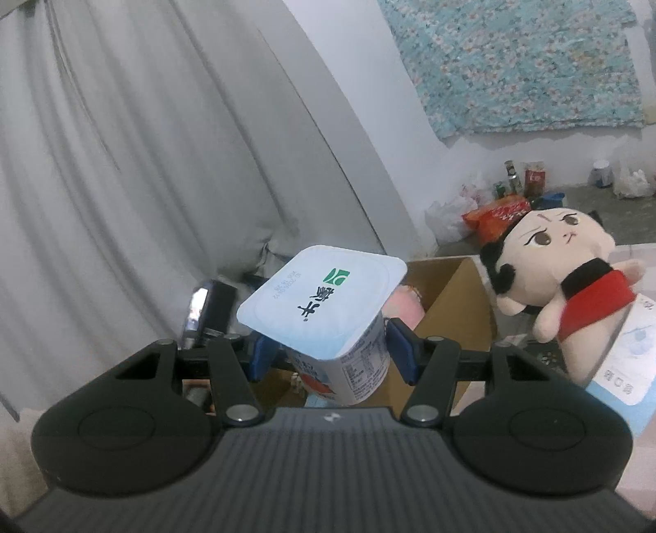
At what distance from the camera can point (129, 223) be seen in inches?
43.18

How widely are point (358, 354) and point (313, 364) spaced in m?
0.017

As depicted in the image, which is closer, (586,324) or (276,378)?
(586,324)

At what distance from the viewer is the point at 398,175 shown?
4.882 feet

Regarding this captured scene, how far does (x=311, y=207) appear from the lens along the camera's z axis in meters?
1.674

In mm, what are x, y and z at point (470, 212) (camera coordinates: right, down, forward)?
(698, -190, 1439)

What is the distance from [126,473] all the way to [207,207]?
63.56 inches

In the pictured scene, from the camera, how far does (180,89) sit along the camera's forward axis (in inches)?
54.39

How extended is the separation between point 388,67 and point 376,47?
145 millimetres

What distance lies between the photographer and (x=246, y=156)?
63.77 inches

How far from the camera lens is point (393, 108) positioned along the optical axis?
1.506 meters

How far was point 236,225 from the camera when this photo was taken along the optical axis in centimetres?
160.9

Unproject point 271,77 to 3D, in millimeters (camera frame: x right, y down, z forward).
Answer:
(-355, -992, 1531)

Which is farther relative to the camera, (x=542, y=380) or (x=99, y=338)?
(x=99, y=338)

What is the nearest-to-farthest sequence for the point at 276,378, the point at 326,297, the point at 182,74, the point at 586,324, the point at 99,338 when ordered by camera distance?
1. the point at 326,297
2. the point at 586,324
3. the point at 276,378
4. the point at 99,338
5. the point at 182,74

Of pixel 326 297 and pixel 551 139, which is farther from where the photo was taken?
pixel 551 139

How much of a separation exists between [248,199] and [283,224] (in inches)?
9.75

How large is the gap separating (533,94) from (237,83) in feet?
5.277

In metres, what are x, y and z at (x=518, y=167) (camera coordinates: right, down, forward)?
(1.064, -0.472, 1.469)

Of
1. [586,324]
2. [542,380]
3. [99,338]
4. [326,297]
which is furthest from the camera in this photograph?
[99,338]

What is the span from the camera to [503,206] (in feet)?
4.174

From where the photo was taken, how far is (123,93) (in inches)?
46.75

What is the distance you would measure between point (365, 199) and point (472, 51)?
1.032m
